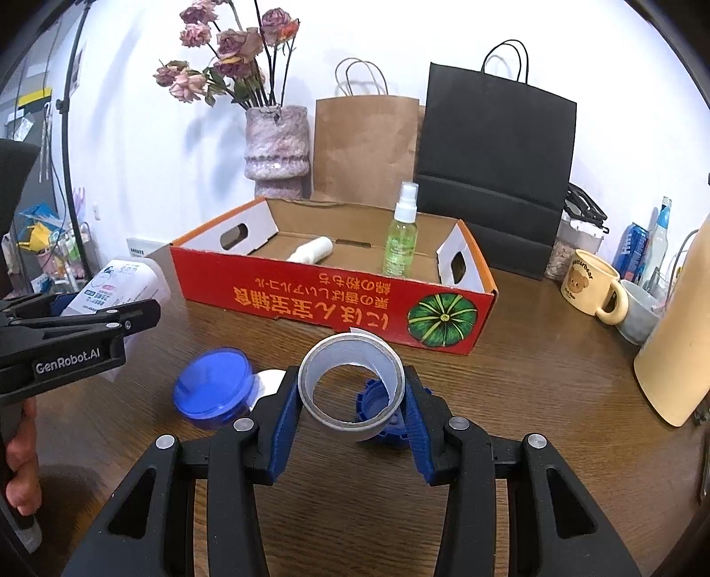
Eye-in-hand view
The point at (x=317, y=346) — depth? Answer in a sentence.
The camera is separated from the point at (x=317, y=346) by 116 mm.
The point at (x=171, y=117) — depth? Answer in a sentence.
The camera is separated from the point at (x=171, y=117) by 544 mm.
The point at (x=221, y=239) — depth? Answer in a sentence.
The camera is separated from the point at (x=221, y=239) by 323 mm.
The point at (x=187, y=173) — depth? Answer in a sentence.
The camera is separated from the point at (x=187, y=173) by 634 mm.
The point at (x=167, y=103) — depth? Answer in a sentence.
The camera is separated from the point at (x=167, y=103) by 519 mm.
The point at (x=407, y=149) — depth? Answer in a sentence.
The camera is separated from the point at (x=407, y=149) by 408 mm.
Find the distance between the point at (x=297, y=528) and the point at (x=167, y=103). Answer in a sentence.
The estimated distance from the point at (x=167, y=103) to the point at (x=297, y=528) is 992 mm.
